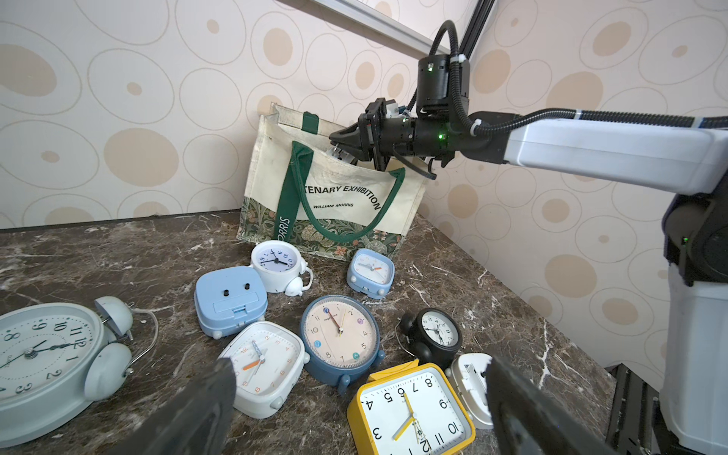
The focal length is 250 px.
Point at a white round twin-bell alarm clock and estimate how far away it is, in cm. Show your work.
Position in the image: (279, 264)
Endpoints: (263, 242), (298, 295)
Size in pixels = √((298 − 263)² + (295 − 242)²) = 64 px
True size ≈ 11.3 cm
Depth = focal length × true size / size in pixels = 250 × 11.3 / 64 = 44.1 cm
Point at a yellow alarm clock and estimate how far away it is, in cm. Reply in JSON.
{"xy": [405, 413], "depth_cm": 32.8}
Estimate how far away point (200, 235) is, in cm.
49.2
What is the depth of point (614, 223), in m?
0.570
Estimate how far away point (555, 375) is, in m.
0.495
